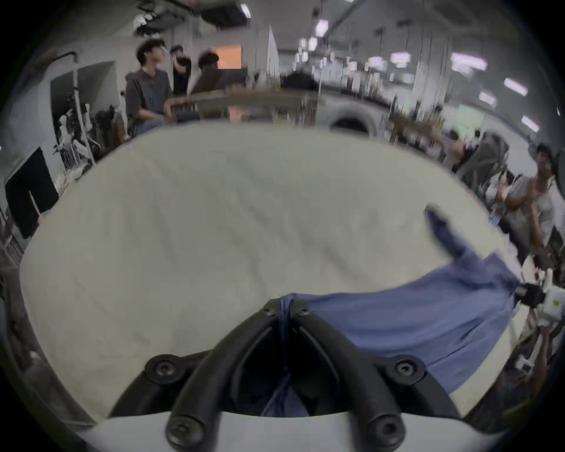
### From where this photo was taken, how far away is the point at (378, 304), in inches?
Approx. 6.0 in.

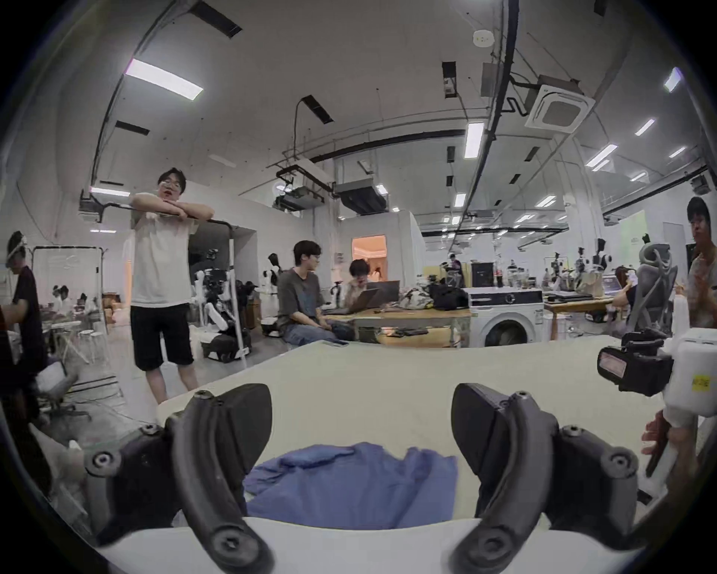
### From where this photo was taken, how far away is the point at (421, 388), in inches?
Approx. 27.1 in.

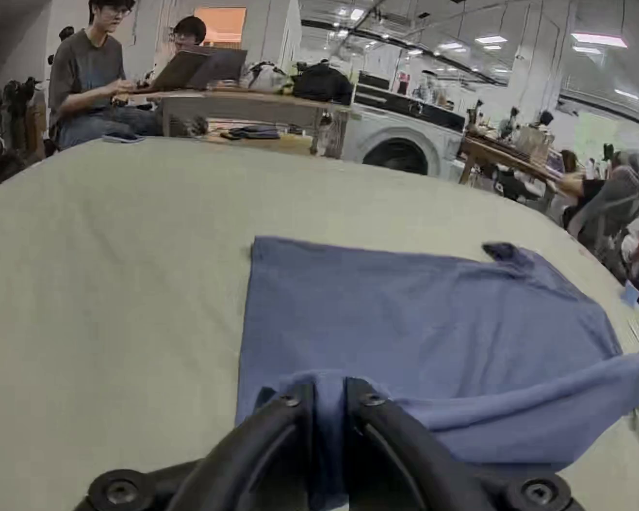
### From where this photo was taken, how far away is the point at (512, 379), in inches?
Approx. 9.2 in.

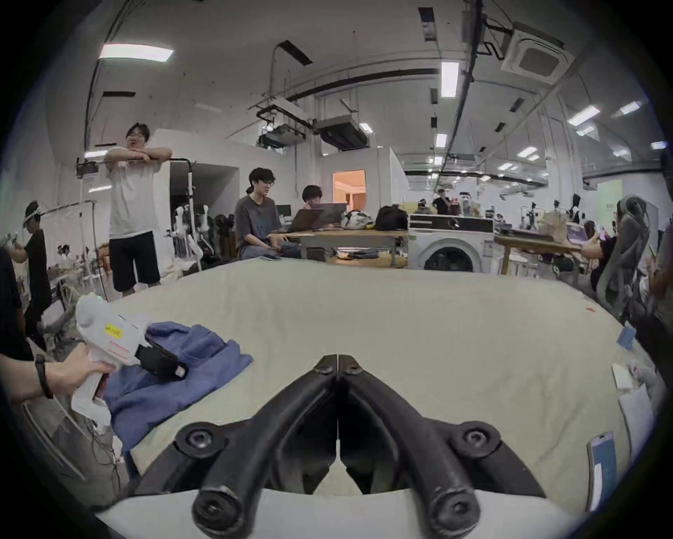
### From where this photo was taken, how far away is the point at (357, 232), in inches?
Approx. 52.1 in.

